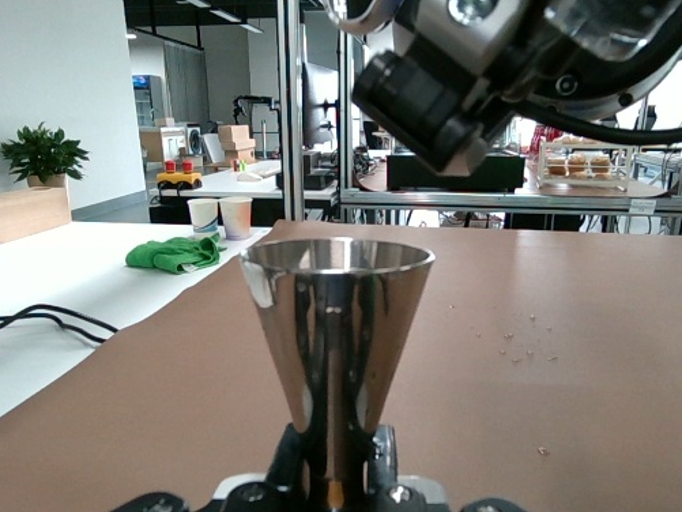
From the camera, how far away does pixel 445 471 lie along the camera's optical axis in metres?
0.393

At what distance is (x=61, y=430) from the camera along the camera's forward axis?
45.9 cm

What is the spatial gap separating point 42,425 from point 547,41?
0.494 m

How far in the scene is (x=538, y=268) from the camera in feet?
3.009

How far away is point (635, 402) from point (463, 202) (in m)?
1.356

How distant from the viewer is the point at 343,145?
1.936 meters

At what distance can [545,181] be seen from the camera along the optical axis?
198.6 cm

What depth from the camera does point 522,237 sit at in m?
1.161

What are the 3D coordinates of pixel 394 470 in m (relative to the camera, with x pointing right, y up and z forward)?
(0.014, -0.057, 0.138)

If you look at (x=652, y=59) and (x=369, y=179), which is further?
(x=369, y=179)

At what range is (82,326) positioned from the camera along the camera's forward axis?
71.1cm

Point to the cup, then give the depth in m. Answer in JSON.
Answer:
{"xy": [336, 330], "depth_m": 0.106}

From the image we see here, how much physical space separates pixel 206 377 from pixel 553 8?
1.581 ft

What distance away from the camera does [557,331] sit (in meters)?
0.646

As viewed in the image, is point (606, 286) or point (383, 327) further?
point (606, 286)

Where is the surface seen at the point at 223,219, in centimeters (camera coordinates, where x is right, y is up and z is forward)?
(-25.9, 8.0, 119.7)
